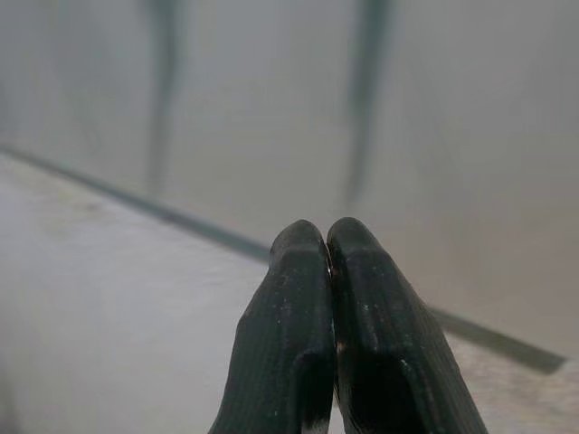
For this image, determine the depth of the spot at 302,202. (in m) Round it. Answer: ~0.13 m
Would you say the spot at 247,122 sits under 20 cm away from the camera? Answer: yes
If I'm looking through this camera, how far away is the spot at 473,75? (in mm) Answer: ~90 mm
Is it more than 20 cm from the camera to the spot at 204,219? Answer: no
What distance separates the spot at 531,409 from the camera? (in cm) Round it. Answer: ~12 cm
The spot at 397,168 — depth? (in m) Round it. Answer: ~0.11 m
